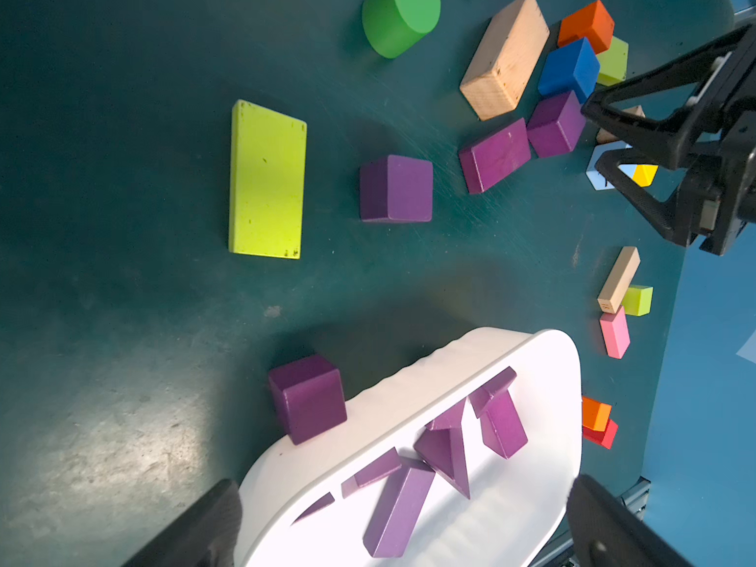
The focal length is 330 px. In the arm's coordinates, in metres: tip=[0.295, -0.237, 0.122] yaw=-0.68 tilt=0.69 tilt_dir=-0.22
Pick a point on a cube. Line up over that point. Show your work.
Cube: pixel (308, 399)
Going straight down, the gripper lands at: (304, 385)
Gap right in the image ≈ 0.001 m
Gap up in the image ≈ -0.007 m
Image right, in the arm's axes = (cos(yaw), sin(yaw)) = (cos(-0.68), sin(-0.68)) = (0.778, -0.629)
Image up, in the arm's axes = (-sin(yaw), cos(yaw)) = (0.629, 0.778)
Move = gap right × image right + gap up × image up = 0.001 × (0.778, -0.629) + (-0.007) × (0.629, 0.778) = (-0.004, -0.006) m
Target = tip + move = (0.295, -0.237) + (-0.004, -0.006) = (0.291, -0.243) m
Distance to move = √((-0.004)² + (-0.006)²) = 0.007 m
Lined up before moving (within 0.02 m)? 0.007 < 0.02, so yes
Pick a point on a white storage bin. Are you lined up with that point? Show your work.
White storage bin: pixel (524, 487)
Going straight down, the gripper lands at: (304, 385)
Gap right in the image ≈ 0.181 m
Gap up in the image ≈ -0.133 m
Image right, in the arm's axes = (cos(yaw), sin(yaw)) = (cos(-0.68), sin(-0.68)) = (0.778, -0.629)
Image up, in the arm's axes = (-sin(yaw), cos(yaw)) = (0.629, 0.778)
Move = gap right × image right + gap up × image up = 0.181 × (0.778, -0.629) + (-0.133) × (0.629, 0.778) = (0.057, -0.217) m
Target = tip + move = (0.295, -0.237) + (0.057, -0.217) = (0.352, -0.454) m
Distance to move = √(0.057² + (-0.217)²) = 0.224 m
Lined up (within 0.02 m)? 0.224 ≥ 0.02, so no
